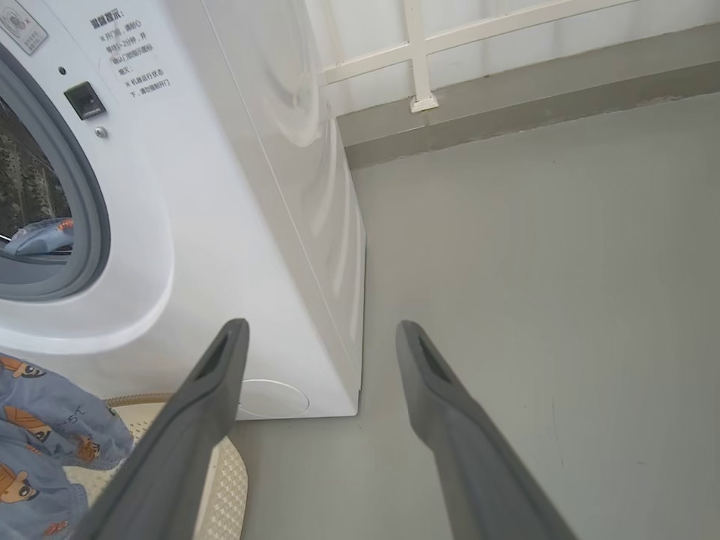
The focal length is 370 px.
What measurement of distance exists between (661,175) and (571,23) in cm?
49.0

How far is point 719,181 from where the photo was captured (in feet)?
2.09

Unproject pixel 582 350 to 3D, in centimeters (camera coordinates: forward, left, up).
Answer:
(48.3, -27.0, -9.8)

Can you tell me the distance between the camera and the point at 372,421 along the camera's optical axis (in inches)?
18.63

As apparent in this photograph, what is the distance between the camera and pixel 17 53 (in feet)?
0.67

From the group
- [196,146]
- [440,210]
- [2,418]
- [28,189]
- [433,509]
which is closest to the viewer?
[196,146]

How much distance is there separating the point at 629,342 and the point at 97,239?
1.957ft

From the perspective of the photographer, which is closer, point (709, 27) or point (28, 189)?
point (28, 189)

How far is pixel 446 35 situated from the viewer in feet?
2.87

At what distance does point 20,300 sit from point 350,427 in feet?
1.40

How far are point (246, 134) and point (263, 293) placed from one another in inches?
5.30

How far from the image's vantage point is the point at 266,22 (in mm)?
327

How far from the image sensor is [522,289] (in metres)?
0.58

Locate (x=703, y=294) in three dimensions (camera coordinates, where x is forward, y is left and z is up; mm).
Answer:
(500, -425, -30)

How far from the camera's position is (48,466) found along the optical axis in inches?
11.18

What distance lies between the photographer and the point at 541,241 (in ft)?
2.10

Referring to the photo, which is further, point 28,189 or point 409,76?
point 409,76

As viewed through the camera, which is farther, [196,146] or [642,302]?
[642,302]

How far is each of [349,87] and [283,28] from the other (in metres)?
0.61

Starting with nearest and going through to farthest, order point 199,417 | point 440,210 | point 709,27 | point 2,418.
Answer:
point 199,417, point 2,418, point 440,210, point 709,27

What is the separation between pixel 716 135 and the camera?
0.73 m

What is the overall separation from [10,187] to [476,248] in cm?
74.1

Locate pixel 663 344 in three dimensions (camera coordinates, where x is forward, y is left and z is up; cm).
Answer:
(46.5, -35.1, -8.7)
